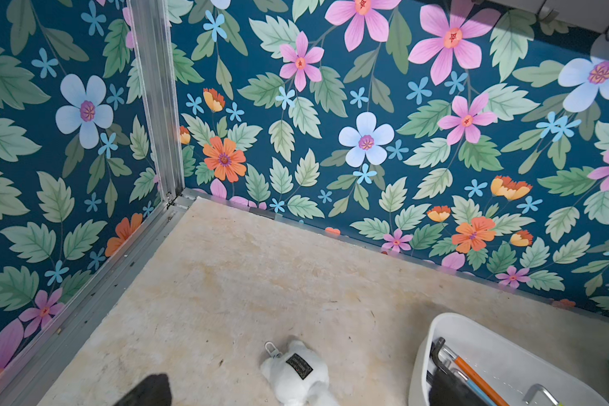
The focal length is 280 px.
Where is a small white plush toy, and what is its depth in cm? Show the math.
Position in the image: (295, 371)
Opposite edges: (277, 399), (327, 370)
Span in pixels = sqrt((327 - 277)^2 + (399 - 370)^2) = 58 px
Actual span: about 6.5 cm
Distance = focal length * actual span / span in pixels = 280 * 6.5 / 58 = 31.4 cm
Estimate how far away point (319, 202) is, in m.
0.55
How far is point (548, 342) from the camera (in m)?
0.49
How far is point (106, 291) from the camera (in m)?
0.41
